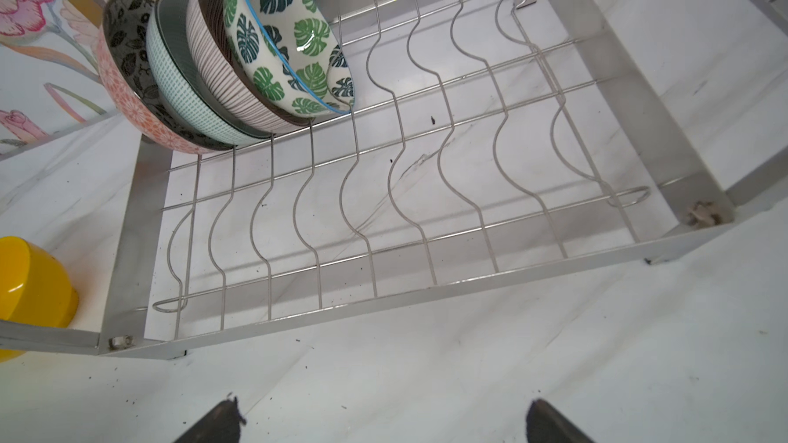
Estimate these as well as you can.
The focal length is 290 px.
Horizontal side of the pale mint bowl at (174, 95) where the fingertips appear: right
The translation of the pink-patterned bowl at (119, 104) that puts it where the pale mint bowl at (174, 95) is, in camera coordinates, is 1.7 inches to the right, 0.2 inches up and 0.2 inches back.
